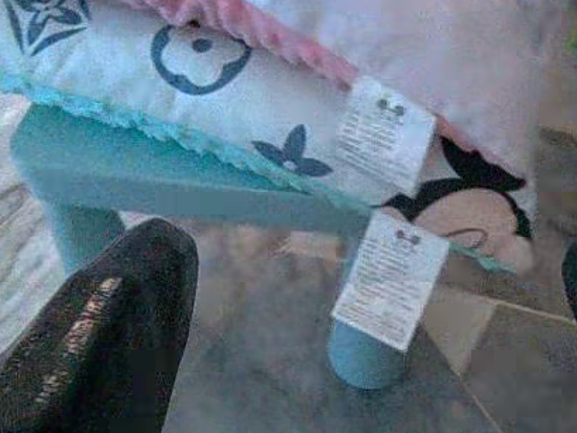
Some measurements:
Question: Depth to the spot at pixel (72, 72), please. Give it in millimeters. Roughly is fine. Number only.
Answer: 309

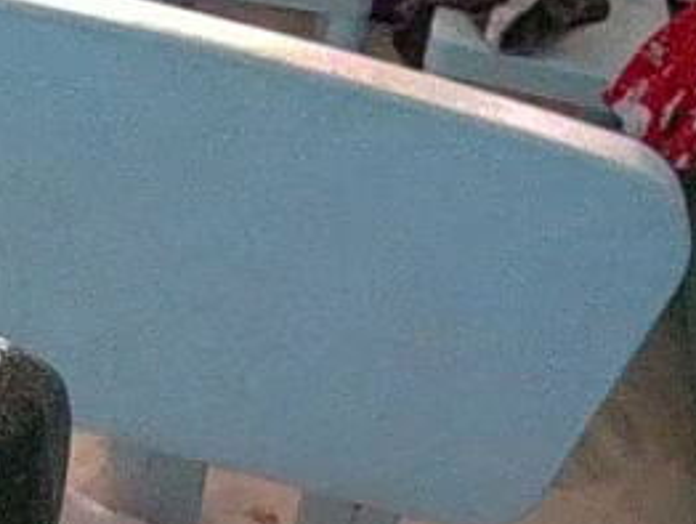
Question: Depth to the spot at pixel (346, 102), please. Give it in millimeters. Roughly is fine. Number only.
Answer: 352

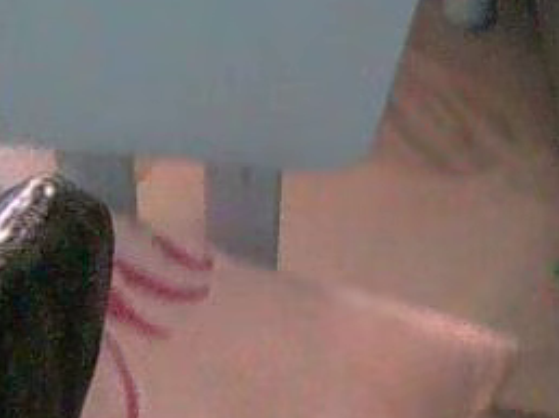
Question: Depth to the spot at pixel (352, 360), please. Give it in millimeters. Roughly is fine. Number only.
Answer: 442

